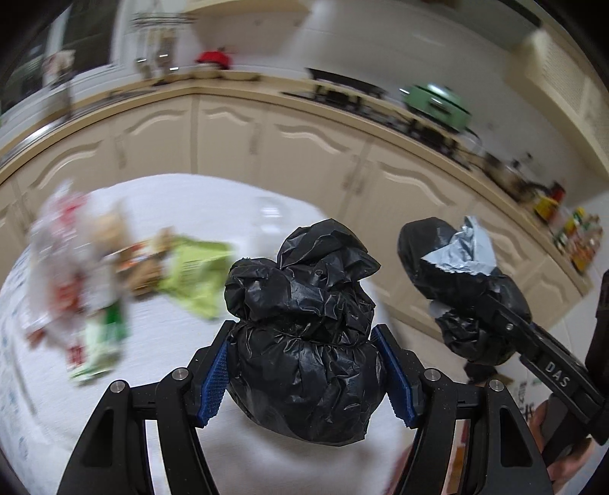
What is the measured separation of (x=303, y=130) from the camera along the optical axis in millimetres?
747

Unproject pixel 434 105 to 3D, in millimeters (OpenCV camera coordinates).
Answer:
(432, -536, 565)

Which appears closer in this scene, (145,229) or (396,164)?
(145,229)

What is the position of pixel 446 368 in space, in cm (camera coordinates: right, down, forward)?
(74.1, 52.9, 99.5)

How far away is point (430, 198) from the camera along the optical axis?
0.713 metres

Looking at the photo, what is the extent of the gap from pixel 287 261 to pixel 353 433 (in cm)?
9.0

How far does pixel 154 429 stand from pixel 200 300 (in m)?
0.136

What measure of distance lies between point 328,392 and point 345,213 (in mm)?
881

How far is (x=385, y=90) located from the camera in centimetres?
92.5

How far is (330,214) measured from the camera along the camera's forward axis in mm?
942

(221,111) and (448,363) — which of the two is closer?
(221,111)

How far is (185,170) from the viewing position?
102.8 centimetres

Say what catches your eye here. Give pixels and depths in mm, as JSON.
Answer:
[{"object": "crumpled black bag", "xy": [304, 342], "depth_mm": 93}, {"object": "white table", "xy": [228, 205], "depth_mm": 333}]

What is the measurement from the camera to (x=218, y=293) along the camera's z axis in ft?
0.758

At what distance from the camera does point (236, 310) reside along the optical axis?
0.360 ft

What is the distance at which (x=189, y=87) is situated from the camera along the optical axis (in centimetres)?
72.1

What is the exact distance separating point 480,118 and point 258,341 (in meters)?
1.384

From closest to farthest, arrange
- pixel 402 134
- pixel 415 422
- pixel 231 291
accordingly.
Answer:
1. pixel 415 422
2. pixel 231 291
3. pixel 402 134
